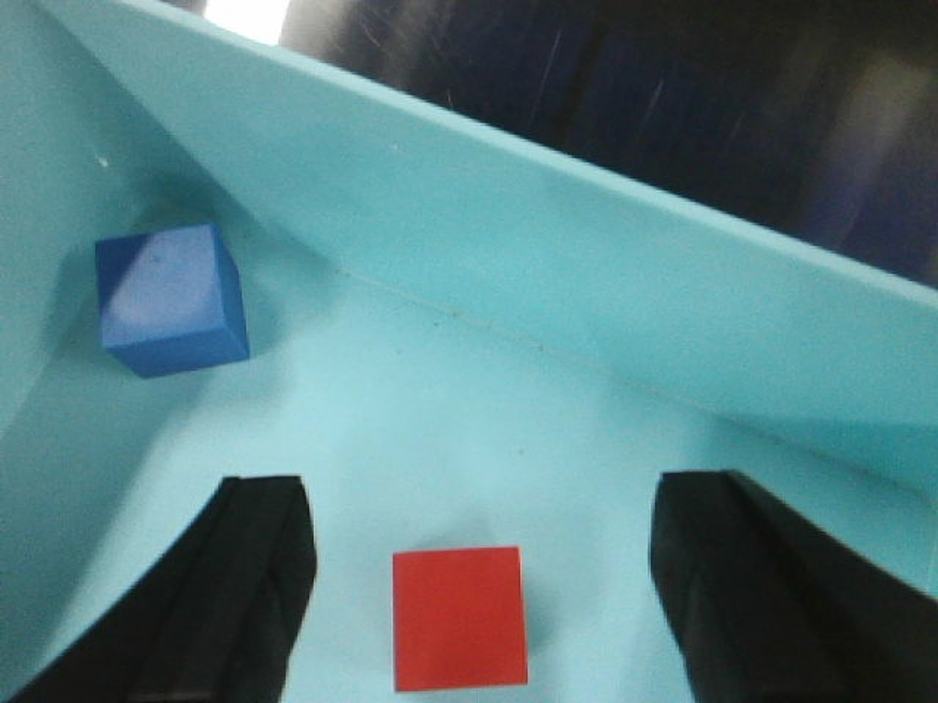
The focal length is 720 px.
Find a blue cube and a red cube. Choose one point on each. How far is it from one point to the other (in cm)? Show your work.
Blue cube: at (170, 306), depth ≈ 22.1 cm
Red cube: at (458, 596), depth ≈ 20.2 cm
Gap across the image ≈ 12.0 cm
Depth gap = 22.1 − 20.2 = 1.9 cm
Distance = √(gap across the image² + depth gap²) = √(12.0² + 1.9²) = 12.1 cm
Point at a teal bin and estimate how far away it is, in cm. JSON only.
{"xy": [503, 333], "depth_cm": 26.6}
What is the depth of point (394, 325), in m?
0.264
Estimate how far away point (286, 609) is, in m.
0.101
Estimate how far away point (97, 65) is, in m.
0.199
